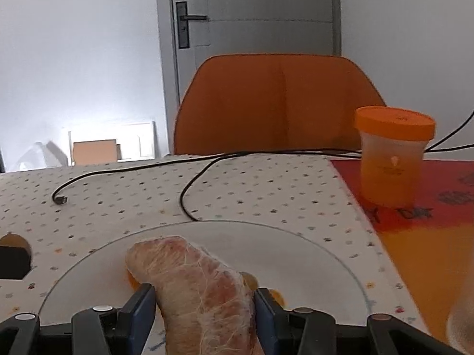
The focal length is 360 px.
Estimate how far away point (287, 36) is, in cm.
155.7
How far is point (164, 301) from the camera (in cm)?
12.6
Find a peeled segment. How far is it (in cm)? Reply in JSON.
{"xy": [205, 298], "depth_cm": 12.4}
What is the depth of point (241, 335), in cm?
11.7
